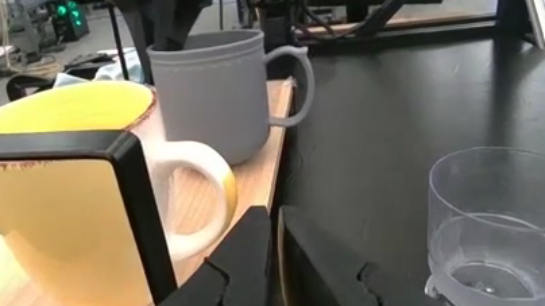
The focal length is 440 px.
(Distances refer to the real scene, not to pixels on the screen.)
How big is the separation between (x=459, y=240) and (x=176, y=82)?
20.3 cm

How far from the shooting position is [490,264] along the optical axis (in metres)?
0.247

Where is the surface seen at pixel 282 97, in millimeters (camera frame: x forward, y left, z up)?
(465, -10, 58)

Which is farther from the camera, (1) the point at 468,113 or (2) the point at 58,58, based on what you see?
(2) the point at 58,58

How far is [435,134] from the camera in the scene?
1.445 feet

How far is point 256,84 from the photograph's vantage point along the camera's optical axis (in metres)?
0.319

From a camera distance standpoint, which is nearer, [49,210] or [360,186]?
[49,210]

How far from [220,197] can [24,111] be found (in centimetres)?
10.8

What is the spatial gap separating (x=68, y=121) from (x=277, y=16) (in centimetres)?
55.1

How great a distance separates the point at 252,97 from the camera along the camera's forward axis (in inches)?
12.58

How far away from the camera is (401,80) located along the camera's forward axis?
57.2cm

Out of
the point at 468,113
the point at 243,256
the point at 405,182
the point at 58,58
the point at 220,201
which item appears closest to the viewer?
the point at 243,256

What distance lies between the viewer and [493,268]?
25.0cm

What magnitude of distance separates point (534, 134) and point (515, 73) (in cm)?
16.2

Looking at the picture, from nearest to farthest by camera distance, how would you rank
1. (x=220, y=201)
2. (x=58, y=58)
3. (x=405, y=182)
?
(x=220, y=201) → (x=405, y=182) → (x=58, y=58)

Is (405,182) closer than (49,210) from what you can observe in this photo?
No

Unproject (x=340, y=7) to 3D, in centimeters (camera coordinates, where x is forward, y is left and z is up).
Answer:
(99.1, -15.0, 32.6)

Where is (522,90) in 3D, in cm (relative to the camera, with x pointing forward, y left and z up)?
(51.1, -27.8, 6.9)

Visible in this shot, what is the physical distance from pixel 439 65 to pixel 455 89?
84 millimetres

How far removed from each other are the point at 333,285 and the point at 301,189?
0.310 meters

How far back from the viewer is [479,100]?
49.9 centimetres

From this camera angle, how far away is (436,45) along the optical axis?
67.9cm

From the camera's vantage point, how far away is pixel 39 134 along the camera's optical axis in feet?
0.310
